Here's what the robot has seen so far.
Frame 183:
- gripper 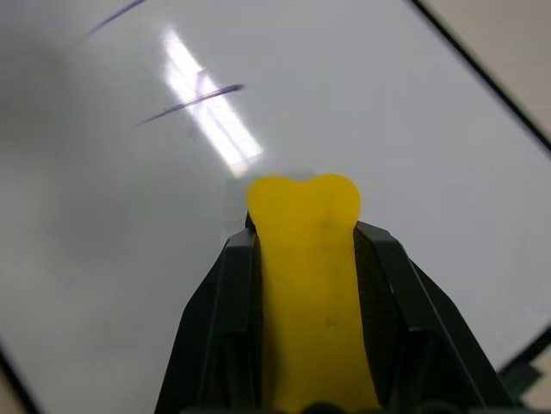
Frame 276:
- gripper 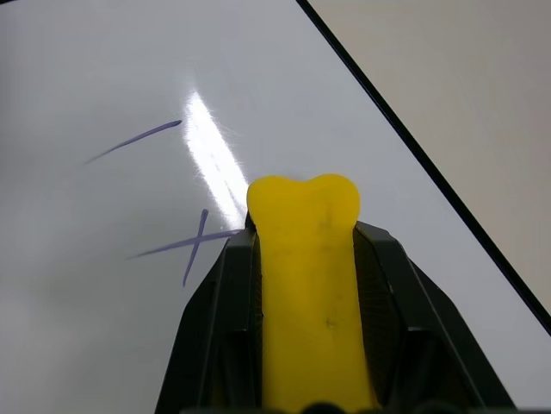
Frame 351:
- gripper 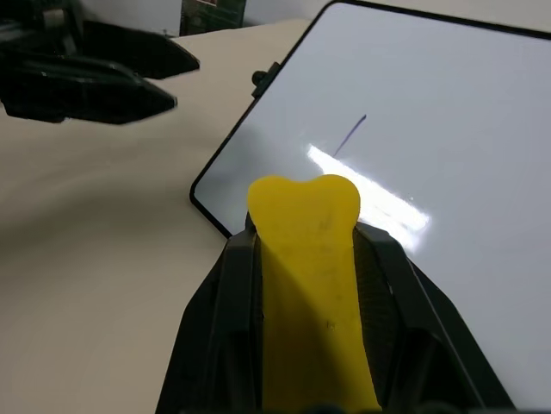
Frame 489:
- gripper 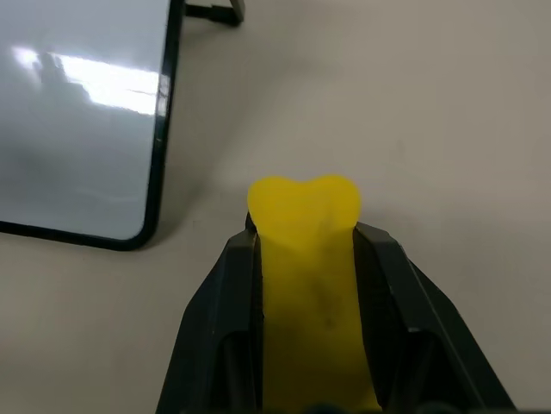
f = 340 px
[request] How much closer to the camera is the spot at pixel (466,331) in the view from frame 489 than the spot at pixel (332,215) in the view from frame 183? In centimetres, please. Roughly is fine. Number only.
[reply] 3
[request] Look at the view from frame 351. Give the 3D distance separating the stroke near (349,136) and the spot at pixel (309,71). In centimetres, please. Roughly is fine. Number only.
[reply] 7
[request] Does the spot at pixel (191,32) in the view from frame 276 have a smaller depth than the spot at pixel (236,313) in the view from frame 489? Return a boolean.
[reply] false
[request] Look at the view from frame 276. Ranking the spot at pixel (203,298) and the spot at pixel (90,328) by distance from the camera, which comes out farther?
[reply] spot at pixel (90,328)
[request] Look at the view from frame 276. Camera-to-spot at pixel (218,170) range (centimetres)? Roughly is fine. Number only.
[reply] 13
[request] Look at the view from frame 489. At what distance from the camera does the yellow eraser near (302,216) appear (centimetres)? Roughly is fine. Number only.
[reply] 9
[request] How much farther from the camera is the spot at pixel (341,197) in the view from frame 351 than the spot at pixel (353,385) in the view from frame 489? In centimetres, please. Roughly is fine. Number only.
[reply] 2
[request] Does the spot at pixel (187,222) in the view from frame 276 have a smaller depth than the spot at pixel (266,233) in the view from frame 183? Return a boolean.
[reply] false
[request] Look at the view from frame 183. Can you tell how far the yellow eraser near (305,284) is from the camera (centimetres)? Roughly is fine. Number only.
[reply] 9
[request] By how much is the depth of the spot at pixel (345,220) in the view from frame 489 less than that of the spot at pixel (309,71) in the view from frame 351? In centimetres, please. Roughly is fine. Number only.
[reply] 15
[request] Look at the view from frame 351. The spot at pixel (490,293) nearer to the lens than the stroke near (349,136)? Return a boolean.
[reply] true
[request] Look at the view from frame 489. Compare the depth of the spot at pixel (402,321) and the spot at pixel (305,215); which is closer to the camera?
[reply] spot at pixel (402,321)
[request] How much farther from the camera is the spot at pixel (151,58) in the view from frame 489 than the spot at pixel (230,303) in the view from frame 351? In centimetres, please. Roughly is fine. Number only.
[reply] 5
